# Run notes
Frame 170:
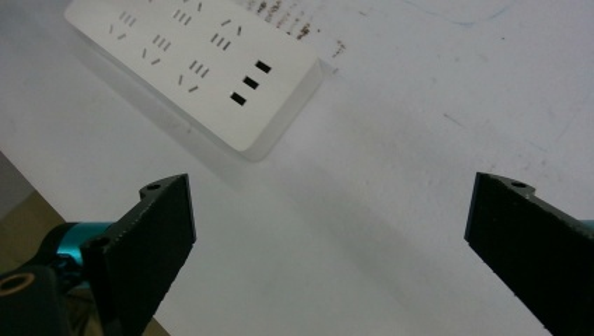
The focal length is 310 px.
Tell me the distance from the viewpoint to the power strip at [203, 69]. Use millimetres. 218 millimetres
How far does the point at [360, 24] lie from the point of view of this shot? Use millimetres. 233 millimetres
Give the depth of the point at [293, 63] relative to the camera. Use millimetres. 204 millimetres
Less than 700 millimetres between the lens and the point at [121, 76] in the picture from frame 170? yes
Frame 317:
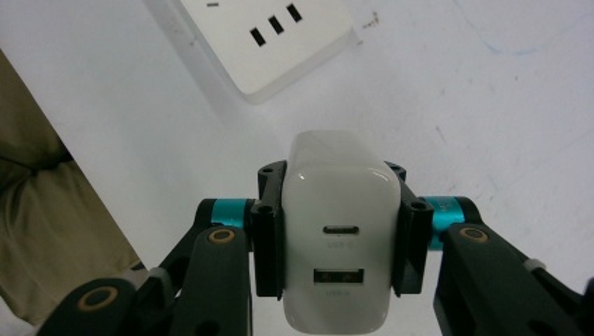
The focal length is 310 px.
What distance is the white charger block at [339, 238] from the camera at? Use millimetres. 82 millimetres
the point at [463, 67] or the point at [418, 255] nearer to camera the point at [418, 255]
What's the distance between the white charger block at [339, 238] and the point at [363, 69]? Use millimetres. 171 millimetres
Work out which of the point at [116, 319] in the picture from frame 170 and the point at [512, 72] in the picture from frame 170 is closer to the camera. the point at [116, 319] in the picture from frame 170
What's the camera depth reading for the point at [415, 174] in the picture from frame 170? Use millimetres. 201 millimetres
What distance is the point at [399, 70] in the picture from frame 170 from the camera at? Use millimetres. 219 millimetres
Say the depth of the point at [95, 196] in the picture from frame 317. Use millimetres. 344 millimetres
